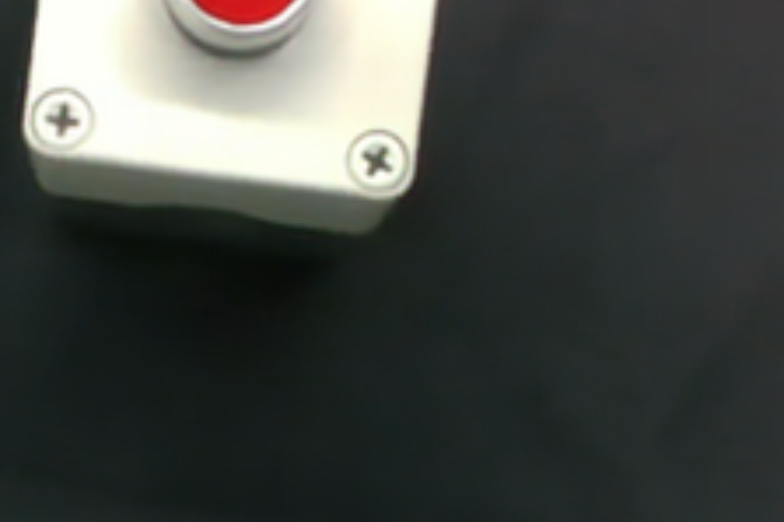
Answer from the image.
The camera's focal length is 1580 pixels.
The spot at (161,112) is 0.08 metres above the table.
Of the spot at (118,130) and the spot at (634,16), the spot at (634,16) is lower.
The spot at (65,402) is 0.00 metres above the table.
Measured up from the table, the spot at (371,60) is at 0.08 metres.
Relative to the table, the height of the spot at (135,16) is 0.08 metres.
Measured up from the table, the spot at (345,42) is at 0.08 metres.
